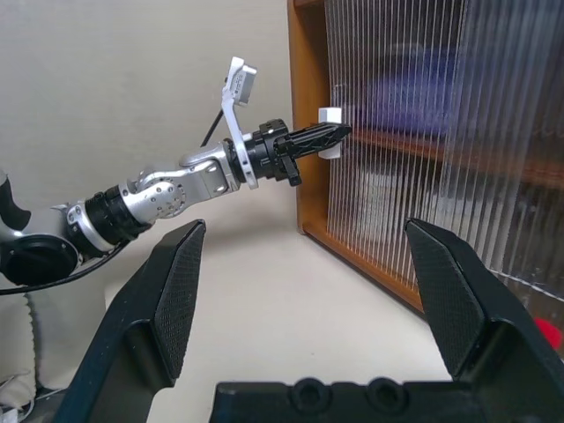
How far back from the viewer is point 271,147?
363 millimetres

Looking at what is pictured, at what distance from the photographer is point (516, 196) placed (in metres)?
0.228

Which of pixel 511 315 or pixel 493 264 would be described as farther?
pixel 493 264

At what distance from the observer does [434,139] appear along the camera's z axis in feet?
0.923

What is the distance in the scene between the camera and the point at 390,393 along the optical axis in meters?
0.063

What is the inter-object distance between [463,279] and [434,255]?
0.56 inches

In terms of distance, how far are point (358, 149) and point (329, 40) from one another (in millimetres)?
120

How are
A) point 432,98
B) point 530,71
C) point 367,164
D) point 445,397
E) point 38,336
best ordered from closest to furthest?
point 445,397 < point 530,71 < point 432,98 < point 367,164 < point 38,336

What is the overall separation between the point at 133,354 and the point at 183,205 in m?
0.318

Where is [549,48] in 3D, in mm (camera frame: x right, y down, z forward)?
(147, -88, 187)

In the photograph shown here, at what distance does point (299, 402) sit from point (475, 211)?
0.799 ft

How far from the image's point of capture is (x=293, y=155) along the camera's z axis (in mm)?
365

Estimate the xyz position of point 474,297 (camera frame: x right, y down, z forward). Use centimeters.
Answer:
(4.1, 1.8, 7.1)

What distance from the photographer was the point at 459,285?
0.075 metres

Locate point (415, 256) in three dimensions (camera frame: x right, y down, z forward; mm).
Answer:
(41, 14, 103)

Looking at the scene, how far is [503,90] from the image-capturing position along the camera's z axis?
211mm

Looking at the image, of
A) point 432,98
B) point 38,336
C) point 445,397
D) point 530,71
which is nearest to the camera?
point 445,397

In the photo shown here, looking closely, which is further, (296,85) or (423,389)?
(296,85)

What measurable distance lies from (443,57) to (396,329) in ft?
0.797

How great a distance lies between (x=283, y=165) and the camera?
14.40 inches

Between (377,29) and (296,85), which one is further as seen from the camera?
(296,85)

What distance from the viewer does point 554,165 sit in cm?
20.2
